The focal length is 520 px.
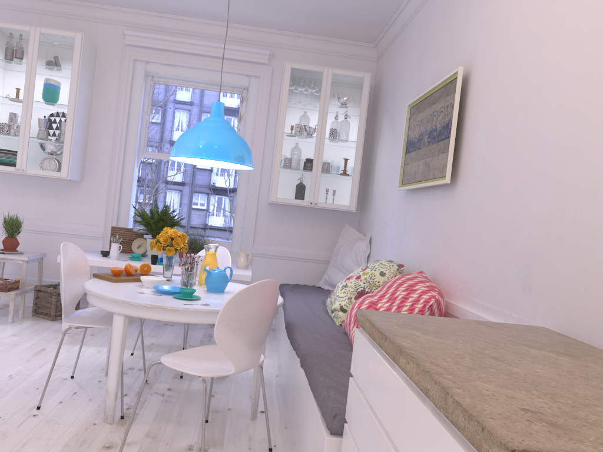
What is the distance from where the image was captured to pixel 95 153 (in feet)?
16.6

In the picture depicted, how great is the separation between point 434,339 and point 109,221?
4328 millimetres

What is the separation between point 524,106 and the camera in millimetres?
2181

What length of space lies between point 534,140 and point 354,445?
136cm

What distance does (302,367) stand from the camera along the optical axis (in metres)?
2.50

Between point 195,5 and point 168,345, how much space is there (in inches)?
118

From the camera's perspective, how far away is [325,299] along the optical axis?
4.22 metres

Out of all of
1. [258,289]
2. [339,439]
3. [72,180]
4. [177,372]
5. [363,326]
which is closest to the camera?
[363,326]

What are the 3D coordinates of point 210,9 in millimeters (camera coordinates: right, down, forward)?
(-832, -1984, 4776)

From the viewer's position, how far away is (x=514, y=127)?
2254 millimetres

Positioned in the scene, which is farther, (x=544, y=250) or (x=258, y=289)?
(x=258, y=289)

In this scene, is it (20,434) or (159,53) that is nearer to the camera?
(20,434)

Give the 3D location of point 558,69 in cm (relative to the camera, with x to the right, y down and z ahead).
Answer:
(96, -59, 196)

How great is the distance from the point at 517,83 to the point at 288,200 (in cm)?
281

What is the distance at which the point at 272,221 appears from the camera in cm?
523

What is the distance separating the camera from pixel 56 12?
498cm

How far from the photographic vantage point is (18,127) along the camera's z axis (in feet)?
15.1

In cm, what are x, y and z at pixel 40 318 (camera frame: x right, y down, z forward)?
(-227, 81, 454)

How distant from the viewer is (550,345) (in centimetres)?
148

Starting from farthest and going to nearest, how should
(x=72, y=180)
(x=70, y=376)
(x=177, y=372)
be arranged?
(x=72, y=180)
(x=177, y=372)
(x=70, y=376)

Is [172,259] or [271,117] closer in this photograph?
[172,259]

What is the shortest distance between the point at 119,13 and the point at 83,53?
63cm

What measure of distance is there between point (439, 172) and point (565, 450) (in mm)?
2334
